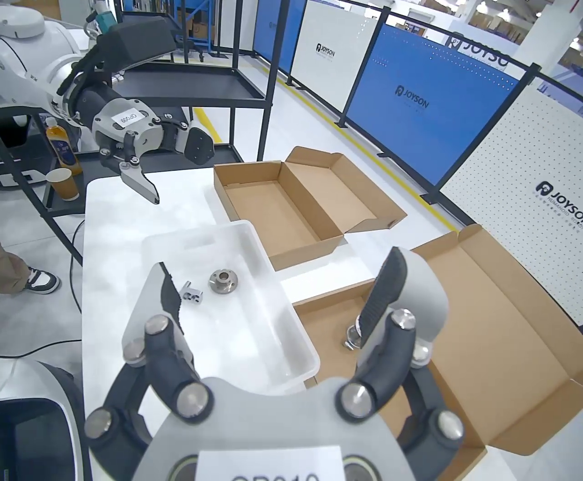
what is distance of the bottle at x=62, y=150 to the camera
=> 29.1 inches.
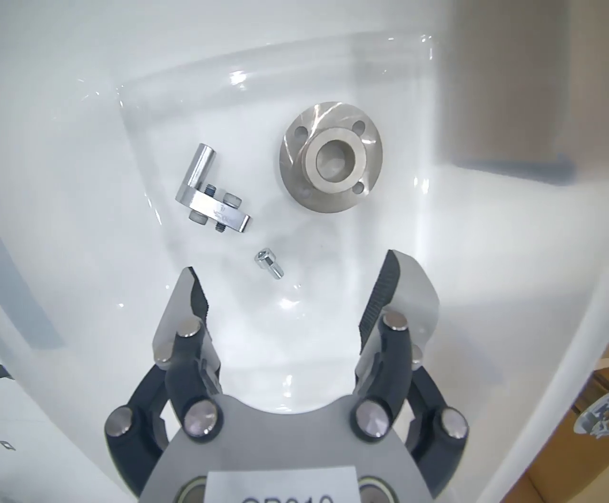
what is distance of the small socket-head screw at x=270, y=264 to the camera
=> 6.3 inches.
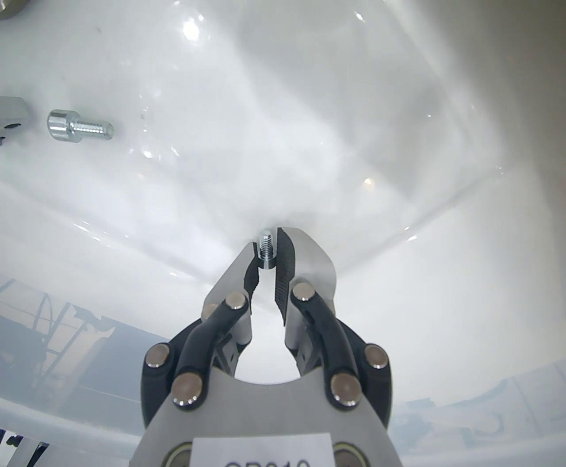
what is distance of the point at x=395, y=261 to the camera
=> 5.6 inches.
